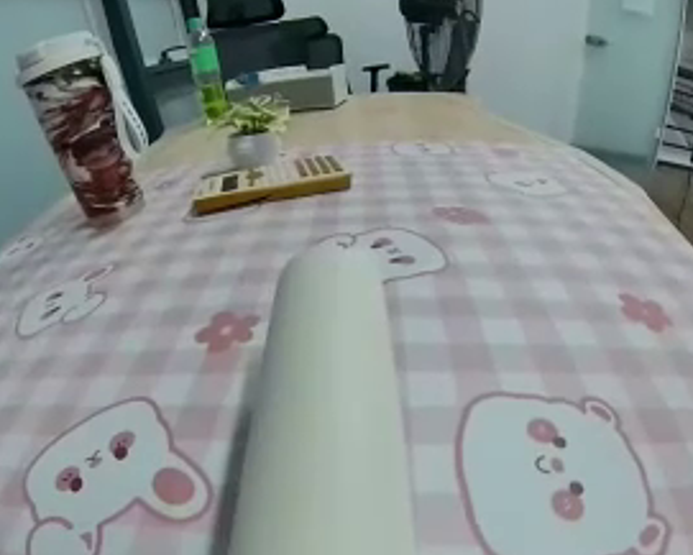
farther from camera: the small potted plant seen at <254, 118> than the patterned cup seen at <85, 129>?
yes
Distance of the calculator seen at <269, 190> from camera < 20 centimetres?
no
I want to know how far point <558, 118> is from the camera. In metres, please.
roughly 3.134 metres
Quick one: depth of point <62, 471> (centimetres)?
roughly 12.9 centimetres
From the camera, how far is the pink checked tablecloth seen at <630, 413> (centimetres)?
roughly 14.4 centimetres
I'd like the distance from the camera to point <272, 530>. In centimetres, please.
roughly 7.5 centimetres
